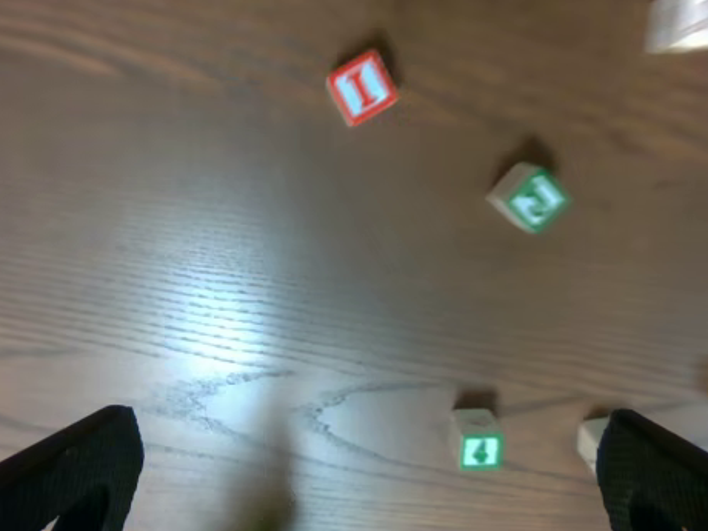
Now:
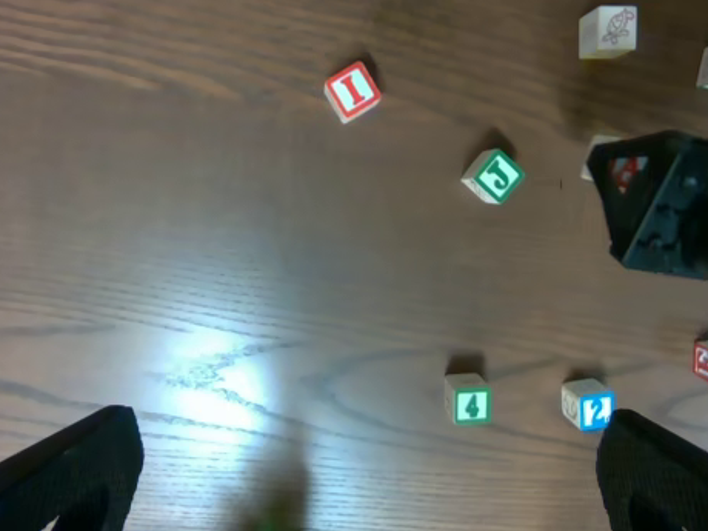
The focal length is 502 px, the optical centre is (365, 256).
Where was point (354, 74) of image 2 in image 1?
[365, 67]
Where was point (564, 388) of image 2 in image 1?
[582, 427]
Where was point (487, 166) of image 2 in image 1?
[522, 189]
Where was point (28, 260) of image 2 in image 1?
out of view
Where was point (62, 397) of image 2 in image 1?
[26, 422]
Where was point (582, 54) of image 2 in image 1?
[648, 47]
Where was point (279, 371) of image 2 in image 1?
[266, 401]
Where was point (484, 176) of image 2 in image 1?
[517, 200]
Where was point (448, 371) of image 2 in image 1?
[456, 406]
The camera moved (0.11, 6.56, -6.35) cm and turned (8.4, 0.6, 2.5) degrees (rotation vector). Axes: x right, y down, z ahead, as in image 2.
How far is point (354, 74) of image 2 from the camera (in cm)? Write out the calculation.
In image 1: (365, 67)
Lens distortion: small
Corrected for the turn = (365, 67) rotated by (-8.4, -0.6, -2.5) degrees = (354, 147)
Disparity in y = 147 - 74 = 73 px
Pixels from centre = 147 - 256 = -109 px
Depth = (focal length * move down - pixels from centre * move ahead) / disparity = (502 * 6.56 - (-109) * (-6.35)) / 73 = (3293.12 - 692.15) / 73 = 2600.97 / 73 = 35.6 cm
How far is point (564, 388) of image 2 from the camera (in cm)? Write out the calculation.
In image 1: (582, 427)
Lens distortion: small
Corrected for the turn = (582, 427) rotated by (-8.4, -0.6, -2.5) degrees = (598, 503)
Disparity in y = 503 - 388 = 115 px
Pixels from centre = 503 - 256 = 247 px
Depth = (focal length * move down - pixels from centre * move ahead) / disparity = (502 * 6.56 - 247 * (-6.35)) / 115 = (3293.12 - (-1568.45)) / 115 = 4861.57 / 115 = 42.3 cm
